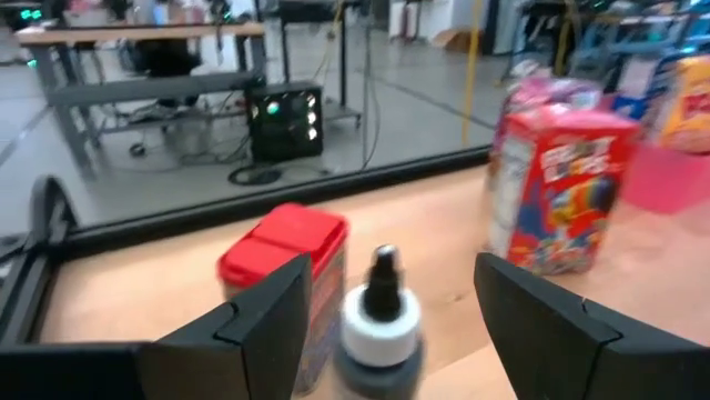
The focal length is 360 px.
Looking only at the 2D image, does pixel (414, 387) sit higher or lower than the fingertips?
lower
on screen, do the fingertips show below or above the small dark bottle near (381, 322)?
above
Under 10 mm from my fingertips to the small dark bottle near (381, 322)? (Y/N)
N
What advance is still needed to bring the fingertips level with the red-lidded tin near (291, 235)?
72 mm
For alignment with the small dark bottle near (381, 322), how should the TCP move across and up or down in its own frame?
2 mm to the left, 27 mm down
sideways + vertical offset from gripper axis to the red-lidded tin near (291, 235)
45 mm to the left, 23 mm down
